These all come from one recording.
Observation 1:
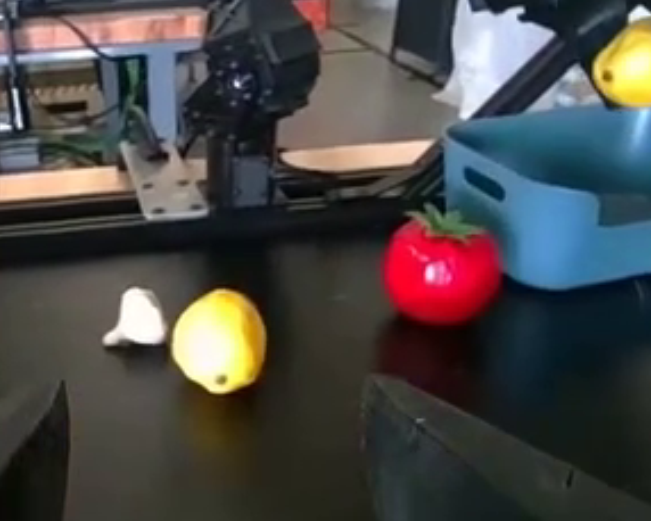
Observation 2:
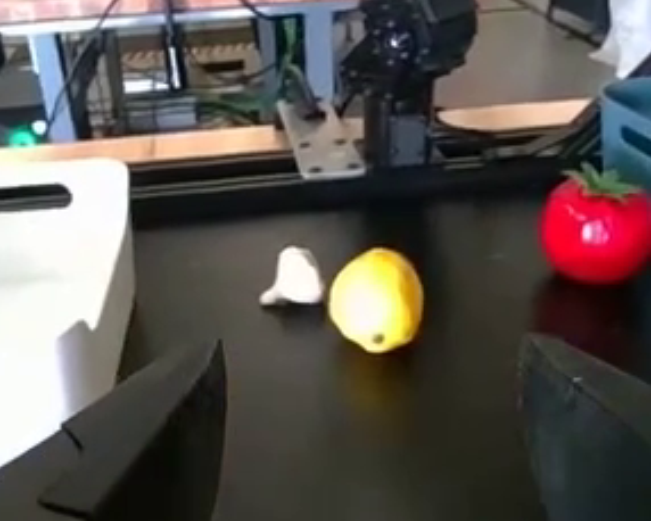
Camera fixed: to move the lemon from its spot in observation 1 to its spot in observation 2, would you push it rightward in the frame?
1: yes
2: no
1: yes
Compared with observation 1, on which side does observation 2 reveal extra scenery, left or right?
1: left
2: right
1: left
